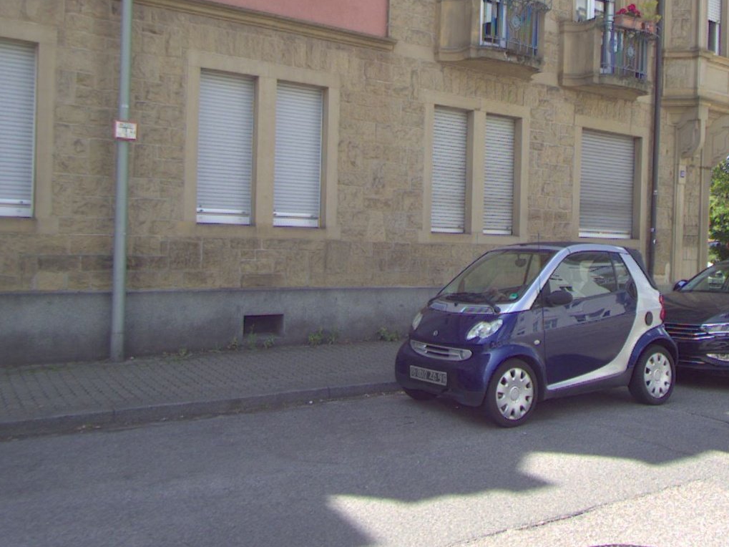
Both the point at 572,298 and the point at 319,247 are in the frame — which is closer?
the point at 572,298

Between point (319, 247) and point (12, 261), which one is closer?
point (12, 261)

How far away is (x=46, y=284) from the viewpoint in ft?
25.8

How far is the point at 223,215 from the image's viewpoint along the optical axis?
9.06 m

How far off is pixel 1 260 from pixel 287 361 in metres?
3.21

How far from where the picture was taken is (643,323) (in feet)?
22.2

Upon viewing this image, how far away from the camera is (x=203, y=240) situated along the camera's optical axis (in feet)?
28.5

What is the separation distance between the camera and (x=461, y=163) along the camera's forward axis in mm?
10803

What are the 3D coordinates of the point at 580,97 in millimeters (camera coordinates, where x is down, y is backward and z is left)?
(-2895, -11805, -3713)

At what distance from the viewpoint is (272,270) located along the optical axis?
30.1ft

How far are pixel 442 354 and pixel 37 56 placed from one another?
531 centimetres

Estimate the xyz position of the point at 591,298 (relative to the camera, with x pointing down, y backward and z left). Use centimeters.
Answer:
(22, -651, -213)

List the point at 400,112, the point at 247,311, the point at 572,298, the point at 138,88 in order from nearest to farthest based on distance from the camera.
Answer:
1. the point at 572,298
2. the point at 138,88
3. the point at 247,311
4. the point at 400,112

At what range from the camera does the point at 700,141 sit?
13.5 metres

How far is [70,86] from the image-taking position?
787 centimetres

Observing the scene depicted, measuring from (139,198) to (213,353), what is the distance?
1.95 m

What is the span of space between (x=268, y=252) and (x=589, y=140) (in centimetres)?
639

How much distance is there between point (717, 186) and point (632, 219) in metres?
14.8

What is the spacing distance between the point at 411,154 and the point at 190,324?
12.7ft

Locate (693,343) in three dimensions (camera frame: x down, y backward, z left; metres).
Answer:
(0.73, -7.57, -3.59)

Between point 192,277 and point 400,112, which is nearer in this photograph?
point 192,277

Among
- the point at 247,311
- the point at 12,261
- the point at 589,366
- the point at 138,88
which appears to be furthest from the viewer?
the point at 247,311

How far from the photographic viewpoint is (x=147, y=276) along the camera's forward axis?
8.39 metres
